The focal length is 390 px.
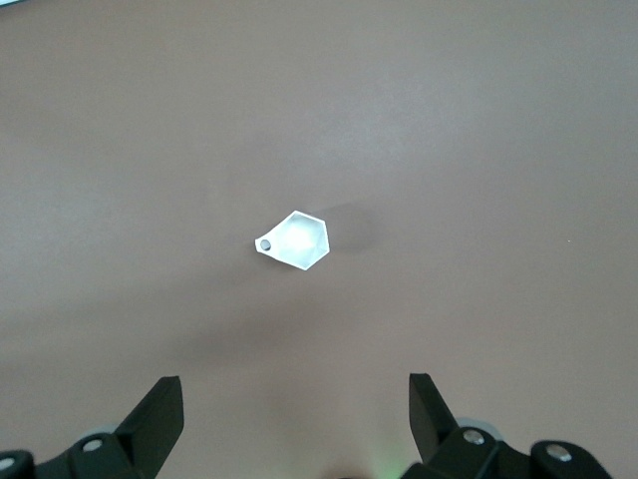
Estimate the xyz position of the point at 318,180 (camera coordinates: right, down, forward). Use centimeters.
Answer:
(-0.5, -10.1, 64.3)

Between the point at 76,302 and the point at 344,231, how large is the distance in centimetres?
49.7

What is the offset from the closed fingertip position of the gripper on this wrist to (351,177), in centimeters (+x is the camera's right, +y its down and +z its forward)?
(6.0, -16.6, 47.6)

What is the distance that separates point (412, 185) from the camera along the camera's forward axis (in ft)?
2.09

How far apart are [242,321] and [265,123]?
343 mm

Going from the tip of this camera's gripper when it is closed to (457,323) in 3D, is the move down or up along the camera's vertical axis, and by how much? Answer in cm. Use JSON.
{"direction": "down", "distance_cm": 8.5}

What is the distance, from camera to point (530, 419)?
2.278 feet

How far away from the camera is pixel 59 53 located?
0.62 meters

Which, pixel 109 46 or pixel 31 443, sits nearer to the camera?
pixel 109 46

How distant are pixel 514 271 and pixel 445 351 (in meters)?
0.18

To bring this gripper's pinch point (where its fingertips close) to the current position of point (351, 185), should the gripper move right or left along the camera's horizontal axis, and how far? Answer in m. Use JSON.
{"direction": "right", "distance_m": 0.060}

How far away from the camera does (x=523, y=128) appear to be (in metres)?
0.62

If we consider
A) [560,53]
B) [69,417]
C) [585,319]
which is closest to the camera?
[560,53]

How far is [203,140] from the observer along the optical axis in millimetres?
637

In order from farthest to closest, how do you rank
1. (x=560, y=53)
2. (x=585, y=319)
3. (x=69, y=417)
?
(x=69, y=417) → (x=585, y=319) → (x=560, y=53)

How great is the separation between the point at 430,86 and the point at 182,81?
15.72 inches

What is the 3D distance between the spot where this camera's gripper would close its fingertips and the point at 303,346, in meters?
0.54

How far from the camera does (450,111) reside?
61.8cm

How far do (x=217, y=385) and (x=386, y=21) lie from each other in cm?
68.2

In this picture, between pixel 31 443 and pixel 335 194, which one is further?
pixel 31 443

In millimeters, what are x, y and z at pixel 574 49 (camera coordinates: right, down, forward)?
(396, -300, 598)

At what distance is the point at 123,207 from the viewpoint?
2.159 ft

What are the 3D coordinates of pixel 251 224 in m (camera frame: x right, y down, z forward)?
(-0.119, -0.029, 0.658)

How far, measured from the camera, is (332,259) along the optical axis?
2.174 ft

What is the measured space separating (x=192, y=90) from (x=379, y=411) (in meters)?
0.64

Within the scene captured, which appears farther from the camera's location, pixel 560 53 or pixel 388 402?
pixel 388 402

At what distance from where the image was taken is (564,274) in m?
0.65
